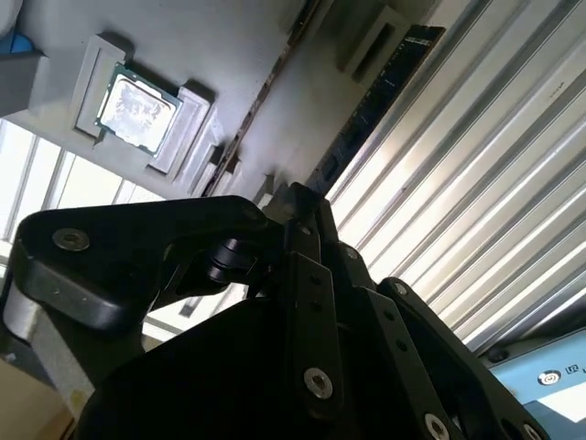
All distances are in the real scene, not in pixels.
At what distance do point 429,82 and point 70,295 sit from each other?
0.680 ft

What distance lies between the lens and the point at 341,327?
0.089 meters

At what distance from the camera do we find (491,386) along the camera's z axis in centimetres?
8.4

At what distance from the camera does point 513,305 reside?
29.3 centimetres

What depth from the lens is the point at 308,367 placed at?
6.4cm

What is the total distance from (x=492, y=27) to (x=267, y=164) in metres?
0.144

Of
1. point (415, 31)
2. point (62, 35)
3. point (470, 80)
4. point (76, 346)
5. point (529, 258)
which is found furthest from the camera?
point (529, 258)

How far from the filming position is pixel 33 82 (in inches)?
7.55

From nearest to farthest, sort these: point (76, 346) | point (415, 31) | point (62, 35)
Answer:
point (76, 346)
point (415, 31)
point (62, 35)

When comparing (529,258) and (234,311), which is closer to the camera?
(234,311)

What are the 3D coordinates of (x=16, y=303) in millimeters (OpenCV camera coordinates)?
(-52, 16, 68)

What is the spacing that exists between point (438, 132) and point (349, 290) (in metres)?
0.158

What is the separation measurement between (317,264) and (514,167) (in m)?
0.197

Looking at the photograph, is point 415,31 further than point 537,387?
No

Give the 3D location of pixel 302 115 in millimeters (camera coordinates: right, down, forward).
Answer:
(6, -59, 206)

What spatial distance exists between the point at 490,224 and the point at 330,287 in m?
0.208

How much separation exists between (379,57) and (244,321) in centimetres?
14.9

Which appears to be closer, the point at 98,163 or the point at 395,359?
the point at 395,359

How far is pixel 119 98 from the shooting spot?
191 mm

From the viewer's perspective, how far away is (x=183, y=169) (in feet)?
0.715

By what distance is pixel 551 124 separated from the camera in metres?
0.220

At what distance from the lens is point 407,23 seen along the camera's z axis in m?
0.164

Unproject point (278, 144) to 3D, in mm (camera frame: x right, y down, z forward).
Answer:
(-8, -44, 214)
